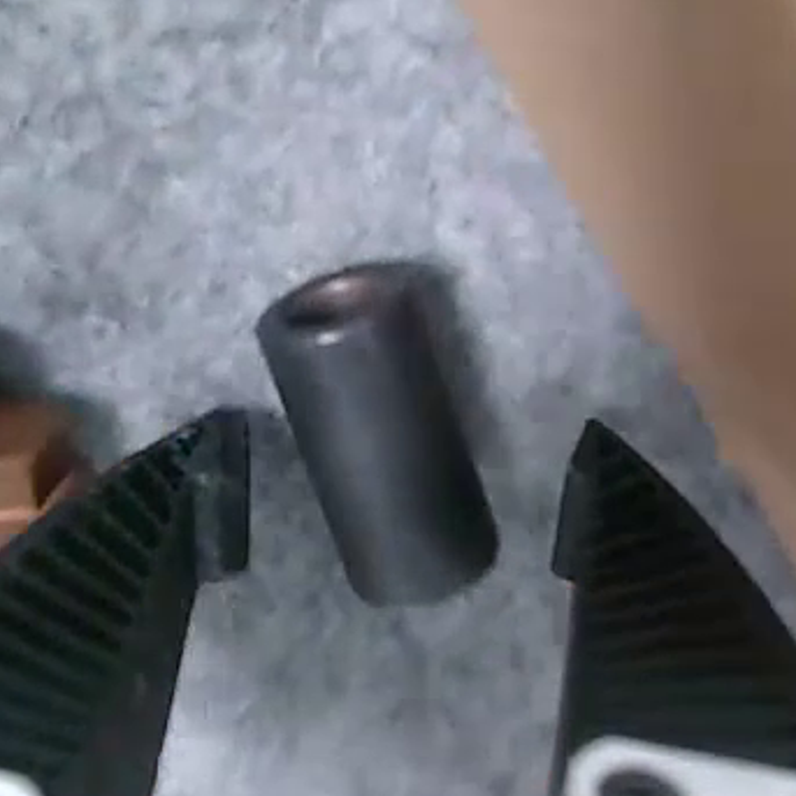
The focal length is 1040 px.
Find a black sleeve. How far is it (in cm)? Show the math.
Location: (377, 425)
Endpoints: (341, 269), (440, 600)
Size in the image = sqrt((440 - 341)^2 + (600 - 269)^2) = 345 px
True size ≈ 3.8 cm
Distance from the camera = focal length * true size / size in the image = 1040 * 3.8 / 345 = 11.5 cm
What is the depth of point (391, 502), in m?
0.111
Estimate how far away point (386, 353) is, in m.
0.106
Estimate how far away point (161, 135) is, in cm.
11.3
